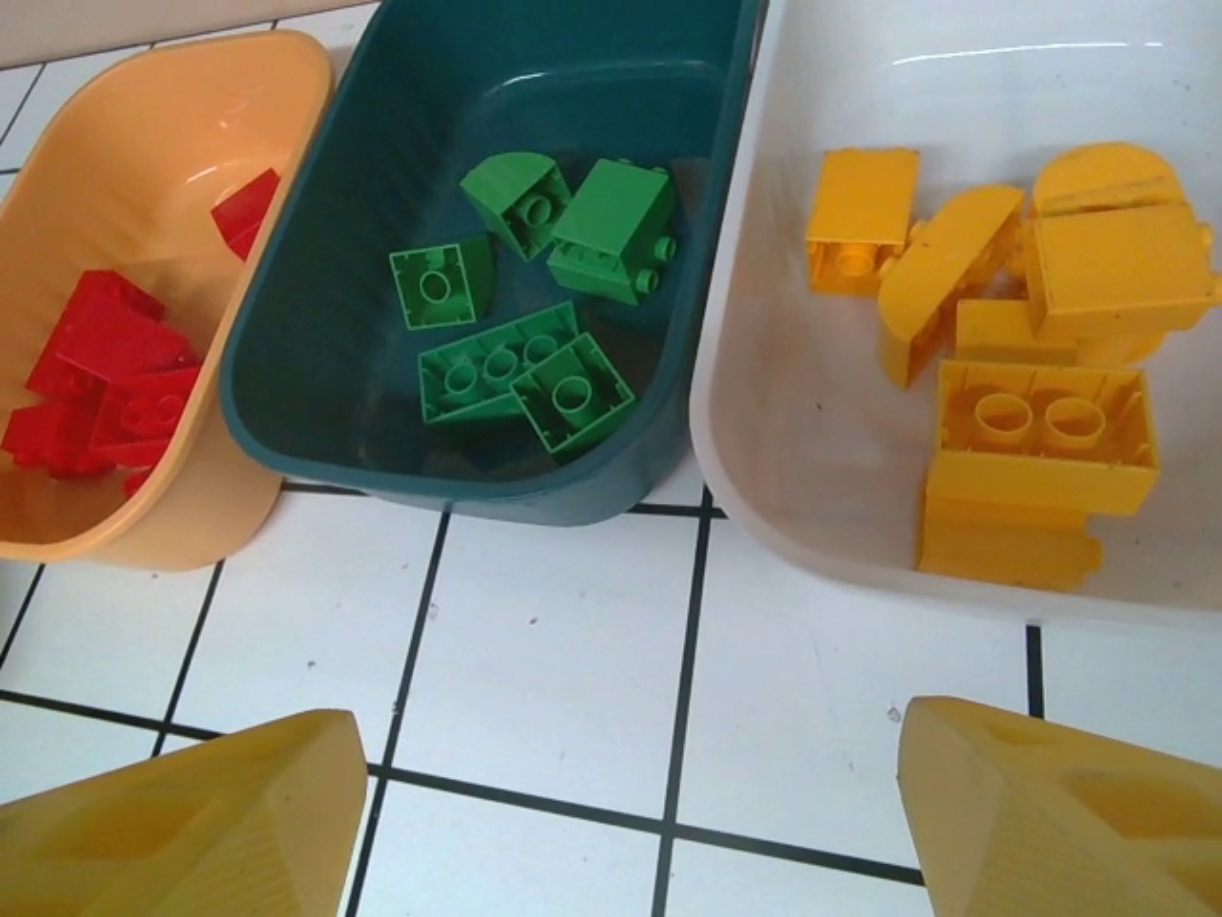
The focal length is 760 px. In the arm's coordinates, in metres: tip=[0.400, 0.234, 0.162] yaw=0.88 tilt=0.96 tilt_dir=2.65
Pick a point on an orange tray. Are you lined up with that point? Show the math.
Orange tray: at (189, 478)
Where the gripper would land if it went straight down: (766, 800)
Gap right in the picture ≈ -0.179 m
Gap up in the picture ≈ 0.104 m
Picture right, in the arm's axes = (cos(yaw), sin(yaw)) = (cos(0.88), sin(0.88)) = (0.637, 0.771)
Picture up, in the arm's axes = (-sin(yaw), cos(yaw)) = (-0.771, 0.637)
Move = gap right × picture right + gap up × picture up = -0.179 × (0.637, 0.771) + 0.104 × (-0.771, 0.637) = (-0.194, -0.072) m
New position = tip + move = (0.400, 0.234) + (-0.194, -0.072) = (0.206, 0.162) m
Length of the move = √((-0.194)² + (-0.072)²) = 0.207 m
Lined up (within 0.02 m)? 0.207 ≥ 0.02, so no
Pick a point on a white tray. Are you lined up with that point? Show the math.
White tray: at (821, 442)
Where the gripper would land if it went straight down: (766, 800)
Gap right in the picture ≈ 0.031 m
Gap up in the picture ≈ 0.109 m
Picture right, in the arm's axes = (cos(yaw), sin(yaw)) = (cos(0.88), sin(0.88)) = (0.637, 0.771)
Picture up, in the arm's axes = (-sin(yaw), cos(yaw)) = (-0.771, 0.637)
Move = gap right × picture right + gap up × picture up = 0.031 × (0.637, 0.771) + 0.109 × (-0.771, 0.637) = (-0.064, 0.093) m
New position = tip + move = (0.400, 0.234) + (-0.064, 0.093) = (0.336, 0.327) m
Length of the move = √((-0.064)² + 0.093²) = 0.113 m
Lined up (within 0.02 m)? 0.113 ≥ 0.02, so no
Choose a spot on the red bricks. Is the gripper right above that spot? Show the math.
Red bricks: at (96, 363)
Where the gripper would land if it went straight down: (766, 800)
Gap right in the picture ≈ -0.252 m
Gap up in the picture ≈ 0.171 m
Picture right, in the arm's axes = (cos(yaw), sin(yaw)) = (cos(0.88), sin(0.88)) = (0.637, 0.771)
Picture up, in the arm's axes = (-sin(yaw), cos(yaw)) = (-0.771, 0.637)
Move = gap right × picture right + gap up × picture up = -0.252 × (0.637, 0.771) + 0.171 × (-0.771, 0.637) = (-0.292, -0.085) m
New position = tip + move = (0.400, 0.234) + (-0.292, -0.085) = (0.108, 0.149) m
Length of the move = √((-0.292)² + (-0.085)²) = 0.304 m
Lined up (within 0.02 m)? 0.304 ≥ 0.02, so no
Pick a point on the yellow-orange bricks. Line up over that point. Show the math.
Yellow-orange bricks: at (1041, 430)
Where the gripper would land if it went straight down: (766, 800)
Gap right in the picture ≈ 0.083 m
Gap up in the picture ≈ 0.079 m
Picture right, in the arm's axes = (cos(yaw), sin(yaw)) = (cos(0.88), sin(0.88)) = (0.637, 0.771)
Picture up, in the arm's axes = (-sin(yaw), cos(yaw)) = (-0.771, 0.637)
Move = gap right × picture right + gap up × picture up = 0.083 × (0.637, 0.771) + 0.079 × (-0.771, 0.637) = (-0.008, 0.114) m
New position = tip + move = (0.400, 0.234) + (-0.008, 0.114) = (0.392, 0.348) m
Length of the move = √((-0.008)² + 0.114²) = 0.114 m
Lined up before the move (within 0.02 m)? 0.114 ≥ 0.02, so no
